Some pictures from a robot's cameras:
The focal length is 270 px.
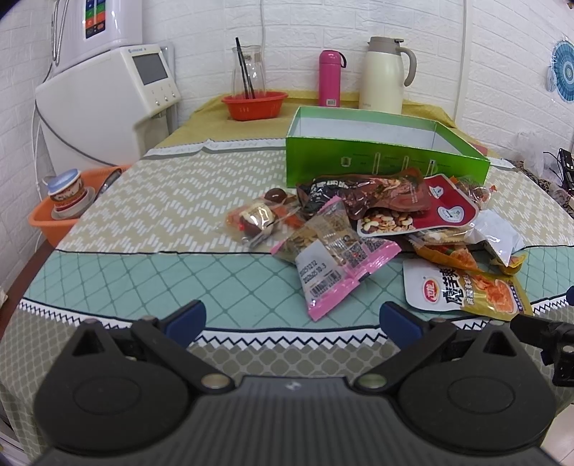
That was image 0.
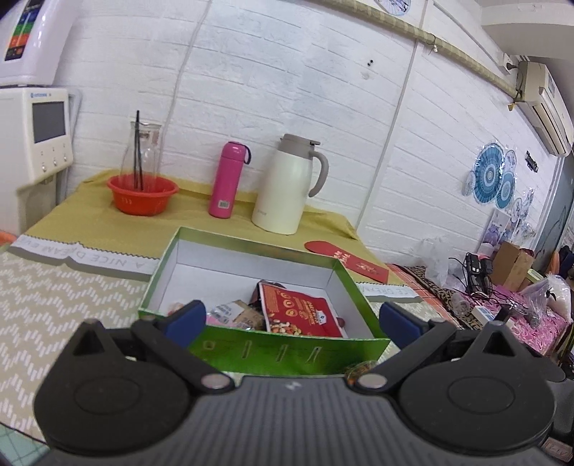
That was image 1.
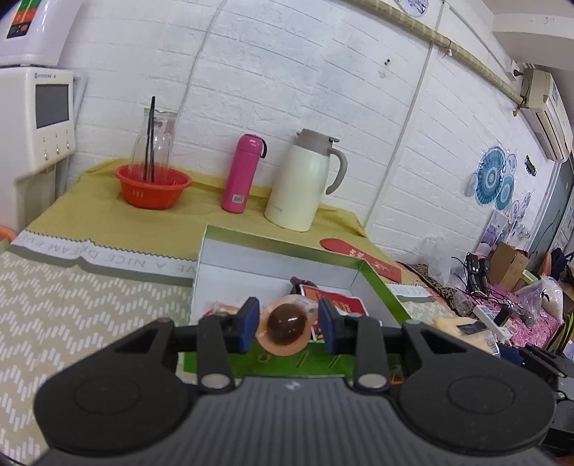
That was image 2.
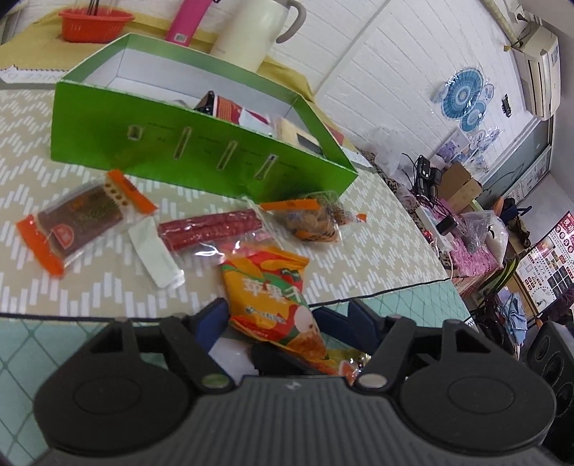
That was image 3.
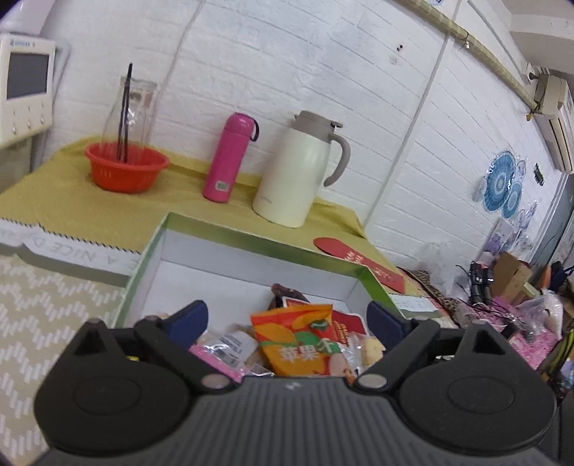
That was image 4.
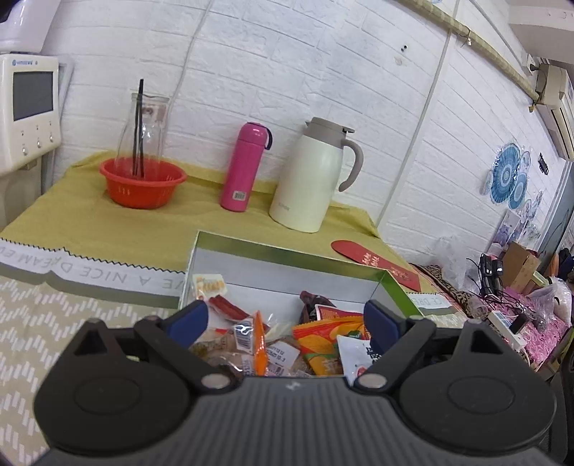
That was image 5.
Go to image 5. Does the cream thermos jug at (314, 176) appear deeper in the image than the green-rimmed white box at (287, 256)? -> Yes
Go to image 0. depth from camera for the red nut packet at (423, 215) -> Roughly 8.8 inches.
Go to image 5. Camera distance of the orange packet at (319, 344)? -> It's roughly 8.9 inches from the lens.
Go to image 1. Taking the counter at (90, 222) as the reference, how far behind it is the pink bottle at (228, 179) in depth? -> My estimate is 9.0 inches.
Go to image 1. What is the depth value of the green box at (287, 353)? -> It's about 10.2 inches away.
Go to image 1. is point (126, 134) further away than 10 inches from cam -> Yes
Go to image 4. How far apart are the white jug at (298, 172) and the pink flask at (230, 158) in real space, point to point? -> 5.9 inches or so.
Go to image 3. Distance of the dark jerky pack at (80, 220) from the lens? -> The depth is 5.0 inches.
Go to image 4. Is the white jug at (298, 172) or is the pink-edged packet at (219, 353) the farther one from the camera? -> The white jug is farther.
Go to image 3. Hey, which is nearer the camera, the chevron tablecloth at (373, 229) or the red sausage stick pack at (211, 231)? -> Looks like the red sausage stick pack.
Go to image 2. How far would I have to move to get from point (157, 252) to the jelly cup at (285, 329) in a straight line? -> The distance is about 12.5 inches.
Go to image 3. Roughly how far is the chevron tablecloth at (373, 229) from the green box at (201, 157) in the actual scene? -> Just about 9.9 inches.
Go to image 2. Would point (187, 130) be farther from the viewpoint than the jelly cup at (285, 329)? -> Yes
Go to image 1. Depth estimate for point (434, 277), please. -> Point (434, 277) sits about 35.8 inches away.
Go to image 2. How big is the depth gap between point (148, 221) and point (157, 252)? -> I'd say 2.9 inches.
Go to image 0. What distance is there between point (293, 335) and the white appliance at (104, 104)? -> The distance is about 29.2 inches.
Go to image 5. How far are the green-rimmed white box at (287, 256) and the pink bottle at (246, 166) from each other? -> Just about 11.6 inches.
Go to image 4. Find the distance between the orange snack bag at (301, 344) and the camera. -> 8.0 inches or so.
